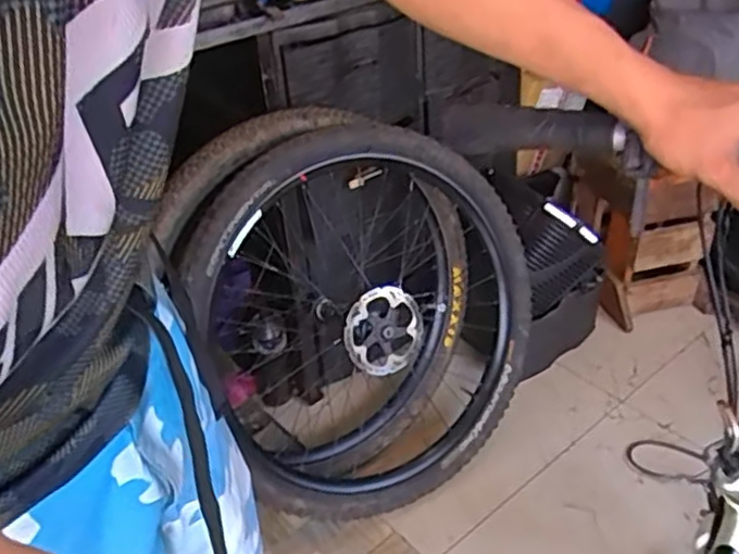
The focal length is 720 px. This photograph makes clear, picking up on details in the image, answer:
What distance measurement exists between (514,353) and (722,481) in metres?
0.808

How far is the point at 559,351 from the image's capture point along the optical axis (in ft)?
5.569

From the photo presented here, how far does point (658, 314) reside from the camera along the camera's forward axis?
1795 mm

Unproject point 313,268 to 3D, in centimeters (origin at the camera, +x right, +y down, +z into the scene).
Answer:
(-11.0, -1.6, 141.9)

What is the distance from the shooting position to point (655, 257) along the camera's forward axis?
172.7 centimetres

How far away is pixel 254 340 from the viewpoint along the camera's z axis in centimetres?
149.5

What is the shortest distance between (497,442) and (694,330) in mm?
597

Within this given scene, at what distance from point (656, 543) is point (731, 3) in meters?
1.102

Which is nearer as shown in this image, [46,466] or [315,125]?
[46,466]

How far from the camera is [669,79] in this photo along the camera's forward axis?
19.21 inches

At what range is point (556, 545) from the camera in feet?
4.367

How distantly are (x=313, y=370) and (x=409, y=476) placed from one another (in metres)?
0.370

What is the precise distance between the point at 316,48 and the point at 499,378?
2.350ft

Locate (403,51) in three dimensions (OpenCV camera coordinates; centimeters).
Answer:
(6.5, -43.1, 138.5)

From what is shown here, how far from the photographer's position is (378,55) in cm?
133.9

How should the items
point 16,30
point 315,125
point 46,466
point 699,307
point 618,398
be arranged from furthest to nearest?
point 699,307
point 618,398
point 315,125
point 46,466
point 16,30

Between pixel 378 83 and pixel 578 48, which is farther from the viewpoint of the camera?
pixel 378 83

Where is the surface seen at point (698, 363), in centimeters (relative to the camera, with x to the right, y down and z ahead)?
(76.5, 20.1, 168.5)

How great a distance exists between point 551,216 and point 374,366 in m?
0.510

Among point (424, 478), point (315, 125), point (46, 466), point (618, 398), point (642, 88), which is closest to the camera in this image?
point (46, 466)

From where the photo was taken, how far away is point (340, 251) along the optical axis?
1.369 m

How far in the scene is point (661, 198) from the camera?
1.702m
